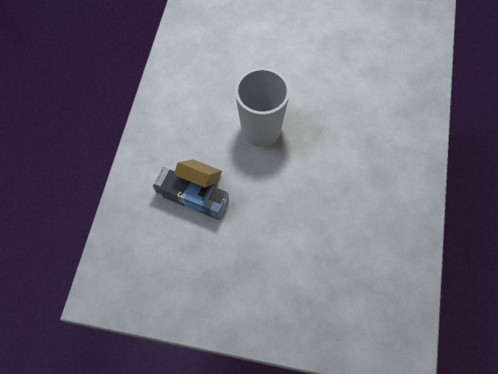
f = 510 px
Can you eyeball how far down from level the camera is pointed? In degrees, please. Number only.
67
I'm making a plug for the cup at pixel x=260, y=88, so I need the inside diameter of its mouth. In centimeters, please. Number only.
8
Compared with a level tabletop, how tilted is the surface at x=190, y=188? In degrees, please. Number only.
0
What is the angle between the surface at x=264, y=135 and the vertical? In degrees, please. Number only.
4
